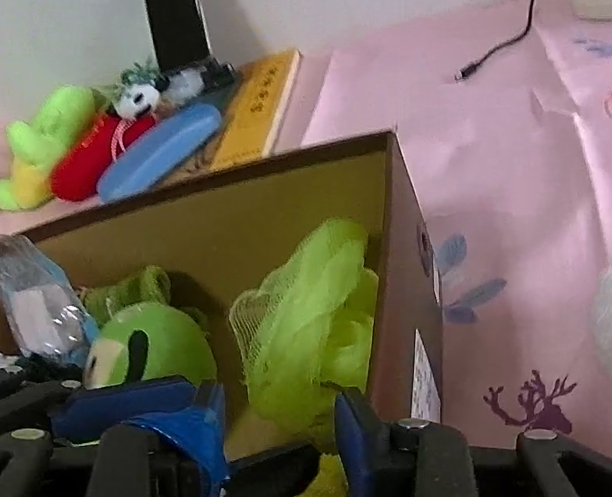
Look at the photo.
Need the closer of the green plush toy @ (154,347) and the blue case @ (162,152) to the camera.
the green plush toy

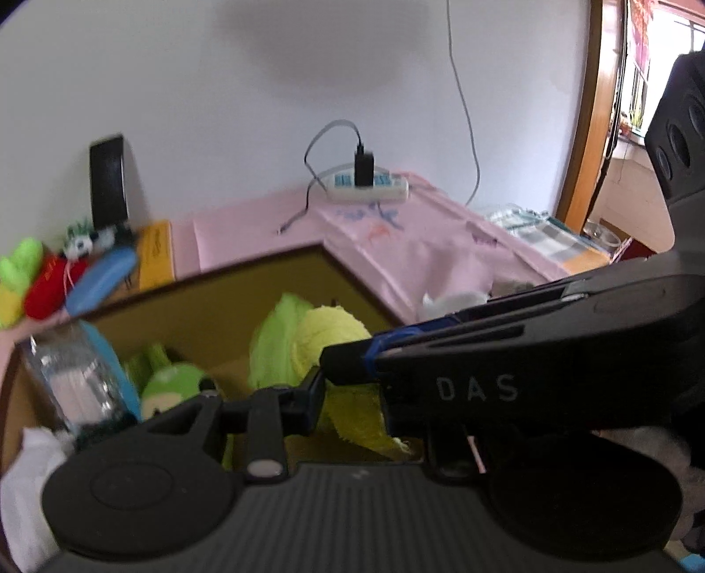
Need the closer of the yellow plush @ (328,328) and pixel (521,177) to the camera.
the yellow plush @ (328,328)

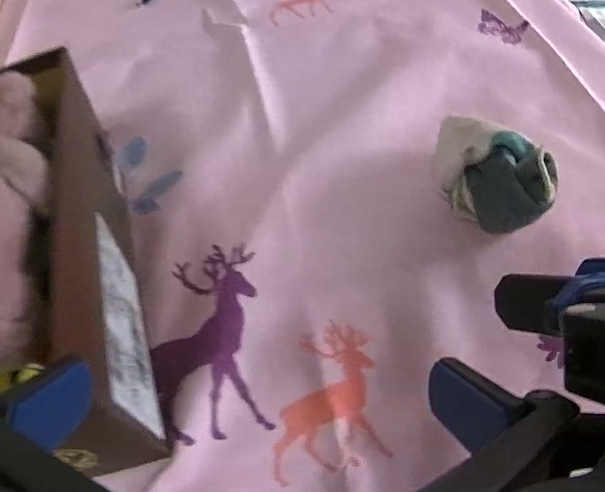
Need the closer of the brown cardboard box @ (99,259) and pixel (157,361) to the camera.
the brown cardboard box @ (99,259)

